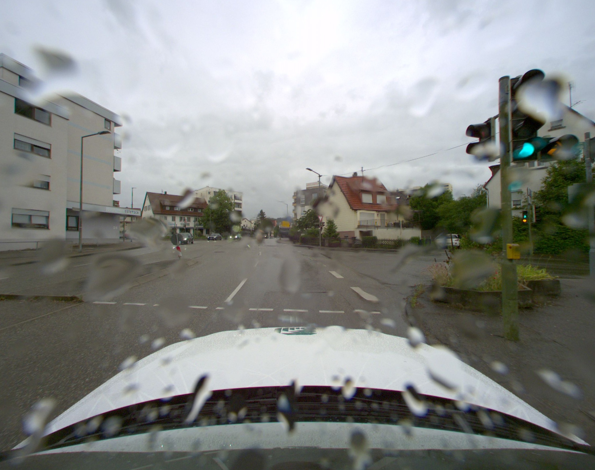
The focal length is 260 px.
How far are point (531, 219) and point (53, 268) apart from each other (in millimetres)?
27572

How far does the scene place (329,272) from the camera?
10097 millimetres

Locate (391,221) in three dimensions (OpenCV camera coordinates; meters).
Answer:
(12.05, -1.81, 33.33)

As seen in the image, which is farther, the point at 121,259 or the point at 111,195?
the point at 111,195

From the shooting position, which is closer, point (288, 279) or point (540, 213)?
point (288, 279)

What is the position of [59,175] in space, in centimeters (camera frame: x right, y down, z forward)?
(-2122, -527, 2218)

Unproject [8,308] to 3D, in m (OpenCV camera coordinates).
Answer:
(-5.72, 1.43, 4.95)

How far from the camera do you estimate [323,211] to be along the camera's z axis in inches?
1454

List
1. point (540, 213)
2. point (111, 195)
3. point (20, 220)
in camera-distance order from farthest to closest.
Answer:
point (111, 195) > point (20, 220) > point (540, 213)

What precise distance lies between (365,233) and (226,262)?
20437 mm

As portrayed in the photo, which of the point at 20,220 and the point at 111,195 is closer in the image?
the point at 20,220

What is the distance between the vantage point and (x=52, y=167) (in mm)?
21642

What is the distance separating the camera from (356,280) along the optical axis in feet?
27.7

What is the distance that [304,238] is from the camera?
3318 centimetres

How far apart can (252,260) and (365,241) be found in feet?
51.8

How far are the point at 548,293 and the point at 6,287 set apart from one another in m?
13.6

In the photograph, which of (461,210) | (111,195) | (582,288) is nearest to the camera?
(582,288)

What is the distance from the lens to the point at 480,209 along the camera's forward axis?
83.8 feet

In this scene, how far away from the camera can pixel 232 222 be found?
249 feet

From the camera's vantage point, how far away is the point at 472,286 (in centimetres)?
507

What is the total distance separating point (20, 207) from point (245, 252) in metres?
18.1

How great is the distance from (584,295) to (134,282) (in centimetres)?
1092

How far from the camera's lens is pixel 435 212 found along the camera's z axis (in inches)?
1419
